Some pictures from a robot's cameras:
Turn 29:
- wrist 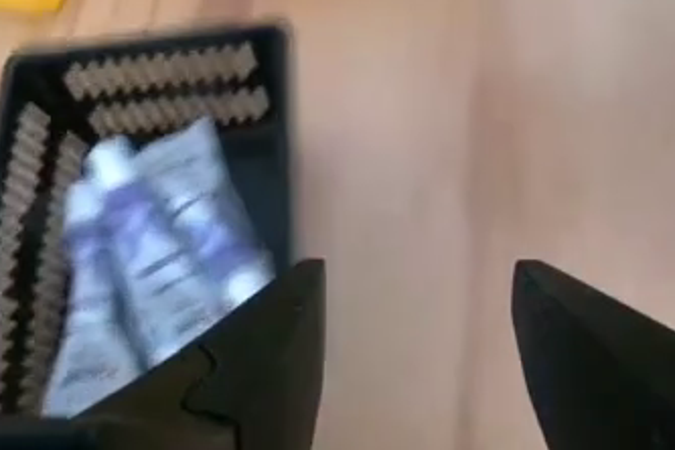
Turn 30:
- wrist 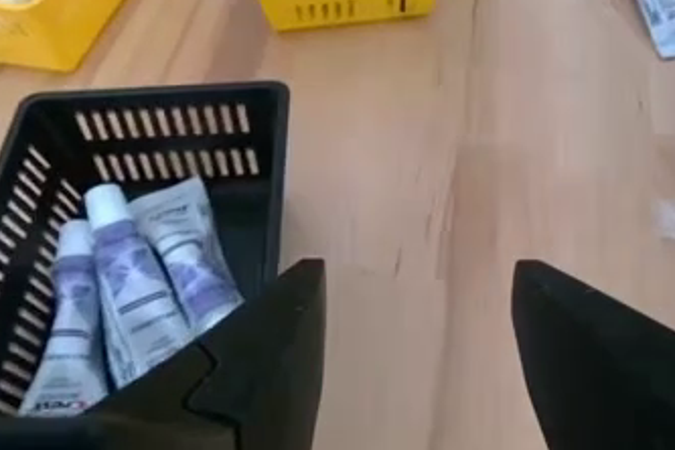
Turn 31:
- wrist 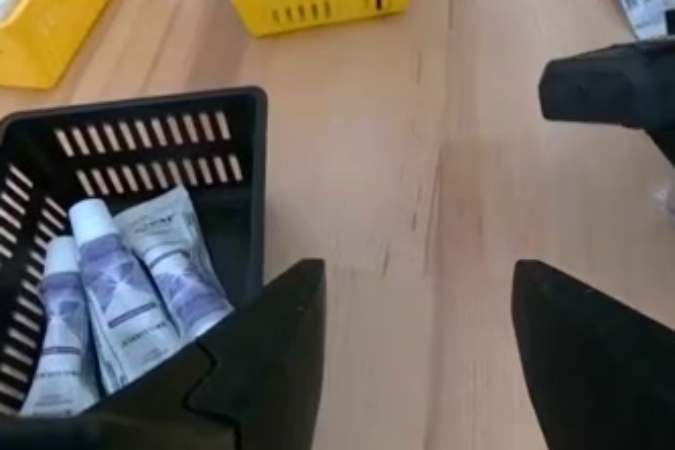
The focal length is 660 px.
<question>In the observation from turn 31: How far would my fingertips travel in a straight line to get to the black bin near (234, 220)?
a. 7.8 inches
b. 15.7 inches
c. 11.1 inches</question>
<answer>a.</answer>
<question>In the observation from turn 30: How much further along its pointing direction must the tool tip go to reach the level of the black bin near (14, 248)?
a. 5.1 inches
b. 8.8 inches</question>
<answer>a.</answer>
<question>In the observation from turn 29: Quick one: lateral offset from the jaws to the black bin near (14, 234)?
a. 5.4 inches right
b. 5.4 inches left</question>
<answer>b.</answer>
